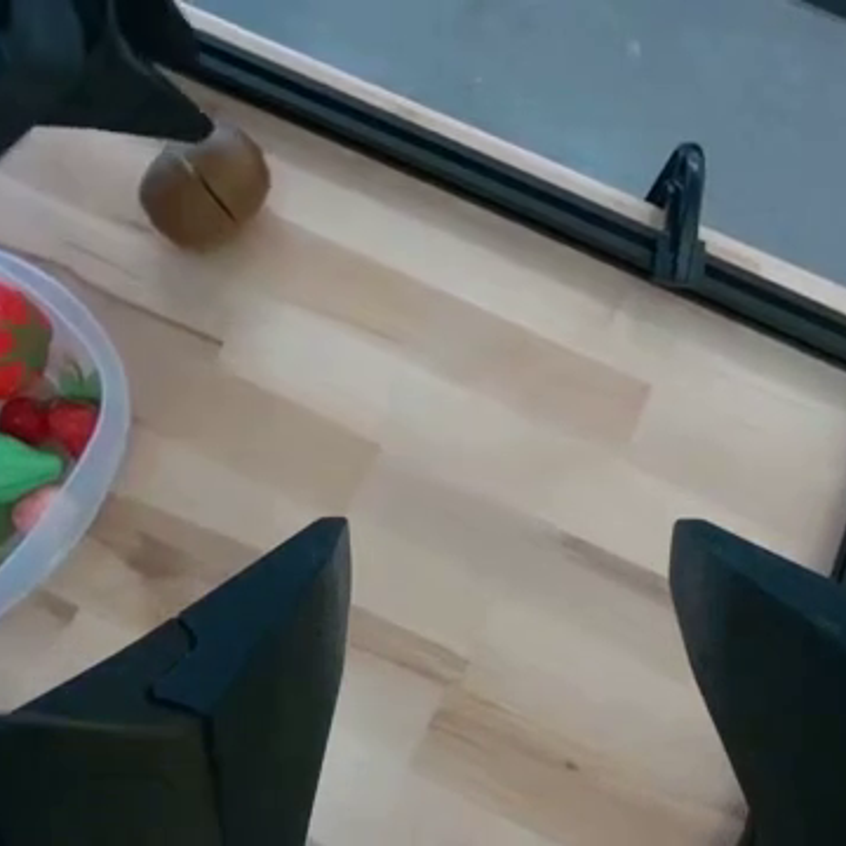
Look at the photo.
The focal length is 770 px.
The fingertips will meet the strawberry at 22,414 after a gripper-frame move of 21.3 centimetres to the left, 6.4 centimetres down and 23.4 centimetres forward.
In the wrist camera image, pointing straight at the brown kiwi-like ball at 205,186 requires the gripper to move up.
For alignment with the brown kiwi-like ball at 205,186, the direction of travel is left.
